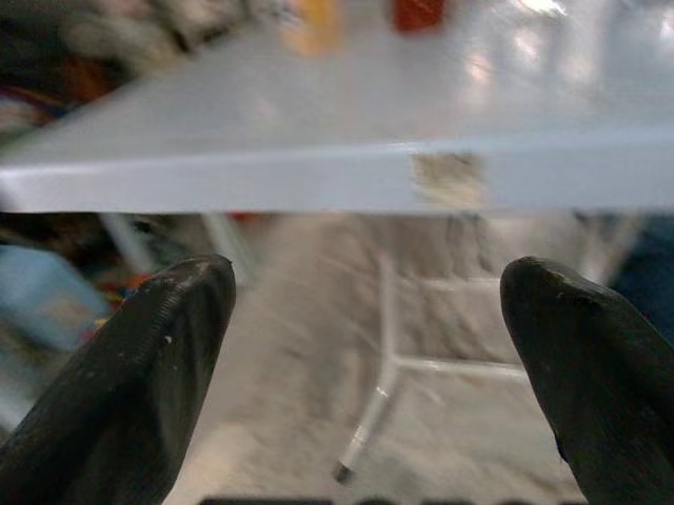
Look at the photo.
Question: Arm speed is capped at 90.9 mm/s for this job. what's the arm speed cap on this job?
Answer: 90.9 mm/s

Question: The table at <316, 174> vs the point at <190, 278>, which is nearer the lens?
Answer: the point at <190, 278>

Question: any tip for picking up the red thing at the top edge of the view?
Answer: Come in slowly from above and grip it gently, since its top is out of view.

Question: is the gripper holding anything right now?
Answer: no, nothing between the fingers

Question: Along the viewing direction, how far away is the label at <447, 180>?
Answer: 192 mm

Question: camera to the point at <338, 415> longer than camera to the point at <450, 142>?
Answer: yes

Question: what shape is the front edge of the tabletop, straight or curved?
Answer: straight

